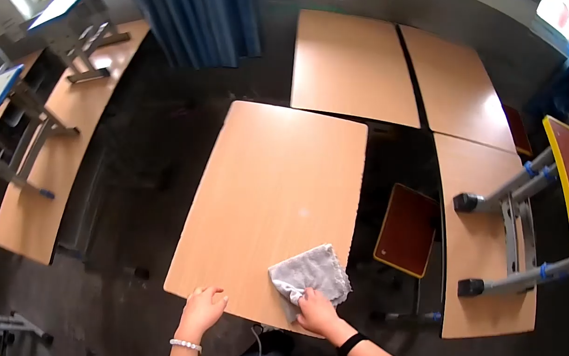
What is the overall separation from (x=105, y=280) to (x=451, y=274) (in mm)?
1644

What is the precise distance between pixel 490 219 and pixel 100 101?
1.478 meters

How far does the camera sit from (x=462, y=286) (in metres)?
0.651

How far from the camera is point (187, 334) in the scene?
39.1 centimetres

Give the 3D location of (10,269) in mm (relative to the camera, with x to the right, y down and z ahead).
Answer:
(-1878, 578, 1224)

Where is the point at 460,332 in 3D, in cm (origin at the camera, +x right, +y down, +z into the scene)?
(54.2, 41.2, 63.5)

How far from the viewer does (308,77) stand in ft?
3.180

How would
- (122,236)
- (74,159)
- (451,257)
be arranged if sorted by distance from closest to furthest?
1. (451,257)
2. (74,159)
3. (122,236)

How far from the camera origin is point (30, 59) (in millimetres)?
1224

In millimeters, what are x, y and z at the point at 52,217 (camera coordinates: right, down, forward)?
(-797, 114, 749)

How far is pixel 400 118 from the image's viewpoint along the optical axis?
0.918 m

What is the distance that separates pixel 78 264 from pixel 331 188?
60.19 inches

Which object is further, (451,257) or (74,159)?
(74,159)

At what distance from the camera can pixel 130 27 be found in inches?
45.43

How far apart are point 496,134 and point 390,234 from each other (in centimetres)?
60.9

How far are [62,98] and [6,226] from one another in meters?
0.625

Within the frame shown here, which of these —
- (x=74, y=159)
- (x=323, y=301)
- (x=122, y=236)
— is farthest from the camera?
(x=122, y=236)

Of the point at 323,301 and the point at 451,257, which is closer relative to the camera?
the point at 323,301

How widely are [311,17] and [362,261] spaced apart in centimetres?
115.7

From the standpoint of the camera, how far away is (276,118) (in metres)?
0.897

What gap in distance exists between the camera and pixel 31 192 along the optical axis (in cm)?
78.4

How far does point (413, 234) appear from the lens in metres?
1.041

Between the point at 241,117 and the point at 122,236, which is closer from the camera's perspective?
the point at 241,117
